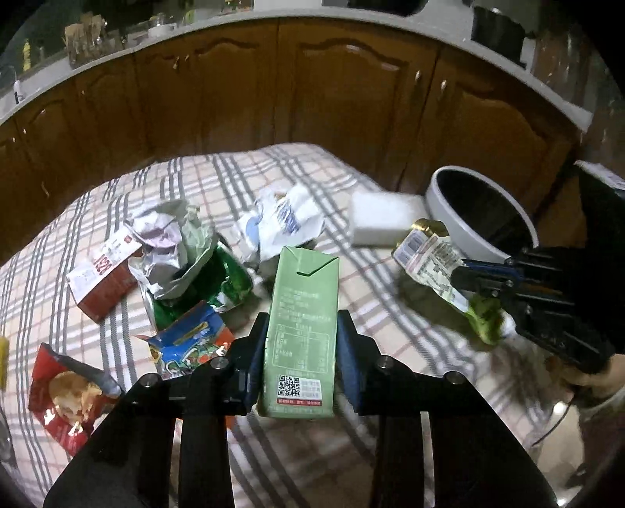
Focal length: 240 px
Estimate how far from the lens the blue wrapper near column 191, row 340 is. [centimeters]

12.3

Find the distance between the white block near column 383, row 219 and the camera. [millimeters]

208

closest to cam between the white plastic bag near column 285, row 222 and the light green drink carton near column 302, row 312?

light green drink carton

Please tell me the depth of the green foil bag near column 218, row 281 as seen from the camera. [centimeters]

14.6

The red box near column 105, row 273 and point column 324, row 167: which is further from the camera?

point column 324, row 167

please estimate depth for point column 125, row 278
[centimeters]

16.8

